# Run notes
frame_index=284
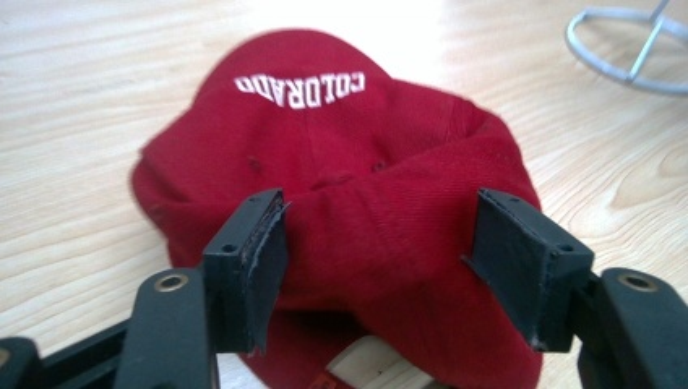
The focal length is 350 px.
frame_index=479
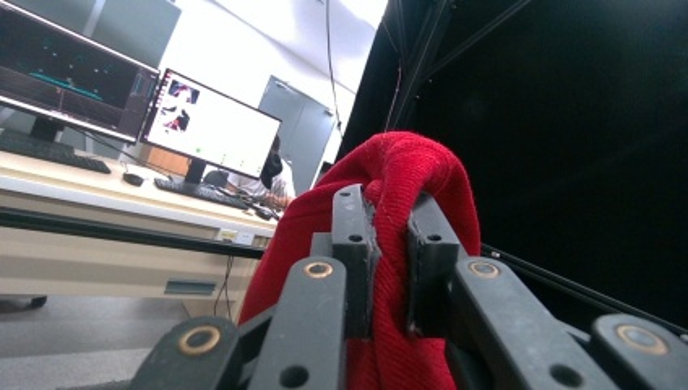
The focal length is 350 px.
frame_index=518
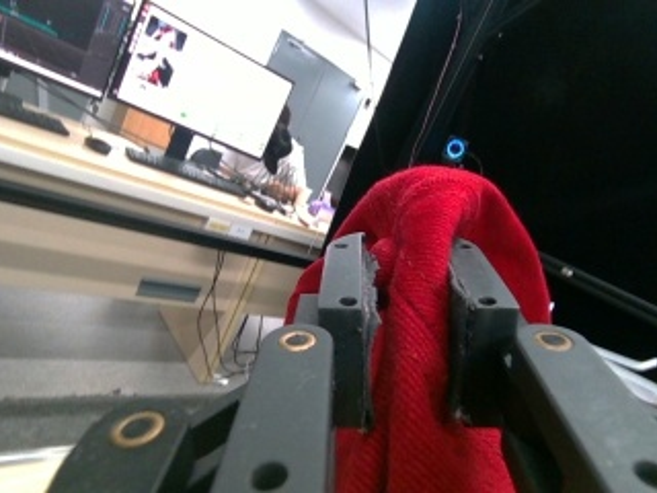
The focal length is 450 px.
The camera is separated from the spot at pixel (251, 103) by 180.3 centimetres.
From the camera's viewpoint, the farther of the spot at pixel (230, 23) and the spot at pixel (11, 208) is the spot at pixel (230, 23).
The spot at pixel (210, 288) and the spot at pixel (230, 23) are 356.7 centimetres apart.
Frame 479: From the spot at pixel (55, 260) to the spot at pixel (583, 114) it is 176.6 centimetres.
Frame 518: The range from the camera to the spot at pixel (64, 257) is 132.9 centimetres.
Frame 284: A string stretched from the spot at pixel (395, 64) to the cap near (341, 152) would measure 16.0 centimetres.
